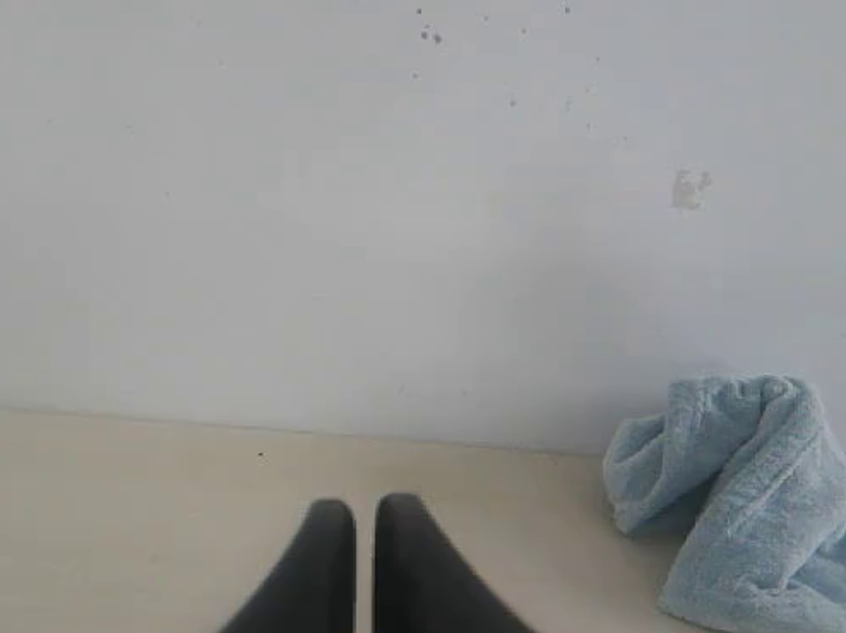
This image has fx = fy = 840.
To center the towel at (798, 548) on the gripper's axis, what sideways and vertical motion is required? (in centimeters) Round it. 24 cm to the right / 19 cm down.
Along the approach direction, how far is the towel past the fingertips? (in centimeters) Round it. 31 cm.
